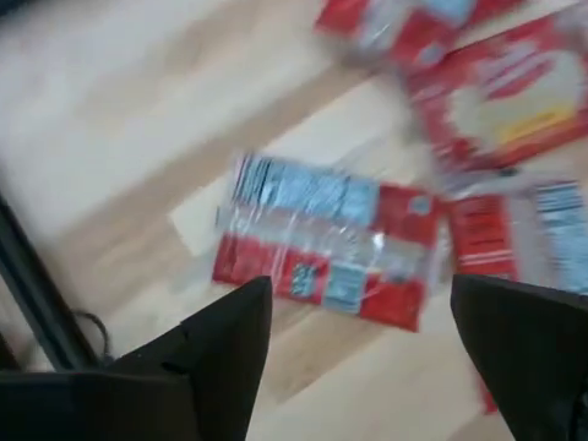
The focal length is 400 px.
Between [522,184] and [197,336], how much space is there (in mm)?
309

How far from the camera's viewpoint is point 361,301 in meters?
0.296

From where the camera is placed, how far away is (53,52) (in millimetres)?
331

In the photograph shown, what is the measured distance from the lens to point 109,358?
294 mm

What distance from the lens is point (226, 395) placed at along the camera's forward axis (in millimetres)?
73

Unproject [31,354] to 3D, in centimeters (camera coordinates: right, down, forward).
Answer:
(-18.5, 9.5, 29.2)

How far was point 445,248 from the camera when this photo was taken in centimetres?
30.0

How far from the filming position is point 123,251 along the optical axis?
30.6cm

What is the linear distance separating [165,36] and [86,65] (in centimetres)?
6.7

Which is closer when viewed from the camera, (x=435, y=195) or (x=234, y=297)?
(x=234, y=297)

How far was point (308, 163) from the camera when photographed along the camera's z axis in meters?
0.314

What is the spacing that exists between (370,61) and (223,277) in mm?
211

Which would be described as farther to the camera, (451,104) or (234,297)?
(451,104)

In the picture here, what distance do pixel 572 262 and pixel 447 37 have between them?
0.206 meters

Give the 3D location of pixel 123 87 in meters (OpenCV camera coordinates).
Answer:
(-0.135, -0.106, 0.326)

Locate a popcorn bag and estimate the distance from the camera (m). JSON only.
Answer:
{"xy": [327, 239], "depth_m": 0.305}

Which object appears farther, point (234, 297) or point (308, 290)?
point (308, 290)

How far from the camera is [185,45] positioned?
331 mm
